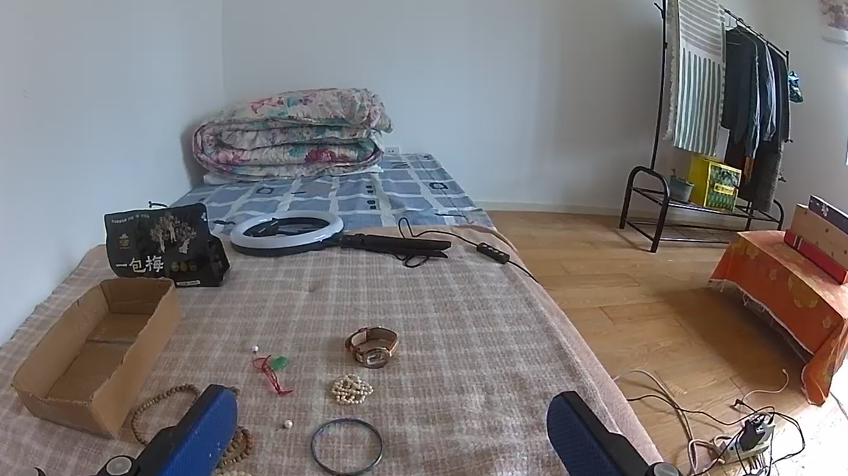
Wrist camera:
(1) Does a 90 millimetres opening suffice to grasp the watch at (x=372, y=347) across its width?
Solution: yes
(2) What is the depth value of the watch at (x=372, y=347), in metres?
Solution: roughly 0.471 metres
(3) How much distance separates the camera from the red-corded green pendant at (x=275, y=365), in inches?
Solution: roughly 17.2 inches
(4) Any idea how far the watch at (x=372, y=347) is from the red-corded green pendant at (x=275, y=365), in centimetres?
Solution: roughly 12.4 centimetres
